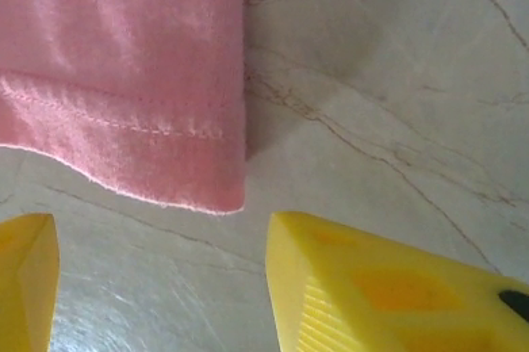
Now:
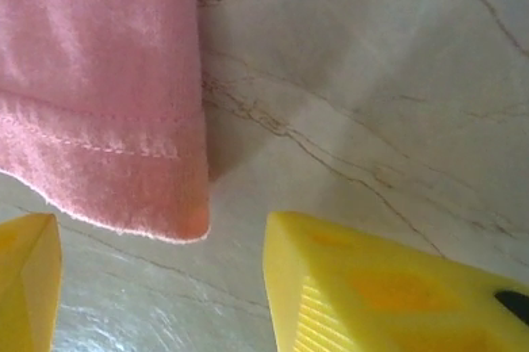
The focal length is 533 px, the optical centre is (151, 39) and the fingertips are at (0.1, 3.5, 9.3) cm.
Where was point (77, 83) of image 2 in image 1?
[128, 71]
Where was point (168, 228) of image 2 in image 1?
[209, 201]
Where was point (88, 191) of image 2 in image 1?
[134, 169]
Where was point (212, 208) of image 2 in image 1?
[247, 184]
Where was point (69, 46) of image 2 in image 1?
[121, 38]
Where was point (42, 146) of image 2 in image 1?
[88, 129]
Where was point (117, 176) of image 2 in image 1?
[163, 155]
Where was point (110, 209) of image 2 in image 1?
[155, 184]
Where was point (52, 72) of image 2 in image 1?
[101, 61]
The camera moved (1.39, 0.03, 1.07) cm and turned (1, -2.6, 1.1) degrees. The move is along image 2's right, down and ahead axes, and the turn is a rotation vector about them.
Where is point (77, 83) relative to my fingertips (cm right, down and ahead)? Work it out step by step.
Match in image 1: (128, 71)
Lens distortion: small
Without the rotation = (128, 71) rotated by (-1, 2.6, -1.1) degrees = (153, 81)
Disparity in x = 153 - 77 = 76 px
Pixels from centre = 153 - 151 = 2 px
Depth = (focal length · move right - pixels from centre · move ahead) / disparity = (533 · 1.39 - 2 · 1.07) / 76 = (740.87 - 2.14) / 76 = 738.73 / 76 = 9.7 cm
Right of the camera = (x - centre x) · depth / focal length = (77 - 151) · 9.7 / 533 = -1.3 cm
Down from the camera = (y - centre y) · depth / focal length = (83 - 39) · 9.7 / 533 = 0.8 cm
Offset = (right, down, depth) - fingertips = (-1.3, 0.8, 9.7) - (0.1, 3.5, 9.3) = (-1.4, -2.7, 0.4) cm
Between the fingers? no
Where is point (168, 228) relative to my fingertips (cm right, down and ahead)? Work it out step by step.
Match in image 1: (209, 201)
Lens distortion: small
Without the rotation = (209, 201) rotated by (-1, 2.6, -1.1) degrees = (237, 211)
Disparity in x = 237 - 168 = 69 px
Pixels from centre = 237 - 151 = 86 px
Depth = (focal length · move right - pixels from centre · move ahead) / disparity = (533 · 1.39 - 86 · 1.07) / 69 = (740.87 - 92.02) / 69 = 648.85 / 69 = 9.4 cm
Right of the camera = (x - centre x) · depth / focal length = (168 - 151) · 9.4 / 533 = 0.3 cm
Down from the camera = (y - centre y) · depth / focal length = (228 - 39) · 9.4 / 533 = 3.3 cm
Offset = (right, down, depth) - fingertips = (0.3, 3.3, 9.4) - (0.1, 3.5, 9.3) = (0.2, -0.2, 0.1) cm
Between the fingers? yes
